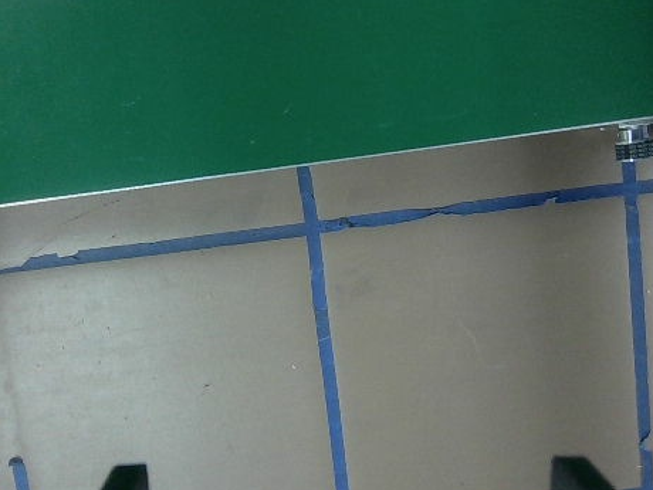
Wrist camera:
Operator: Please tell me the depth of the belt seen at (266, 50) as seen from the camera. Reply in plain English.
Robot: About 40 centimeters.
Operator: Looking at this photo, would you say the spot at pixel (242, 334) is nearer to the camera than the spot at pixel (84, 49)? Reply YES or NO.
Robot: NO.
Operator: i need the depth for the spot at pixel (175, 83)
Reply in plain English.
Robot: About 40 centimeters from the camera.
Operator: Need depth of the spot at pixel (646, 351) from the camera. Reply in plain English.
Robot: I'd say 52 centimeters.
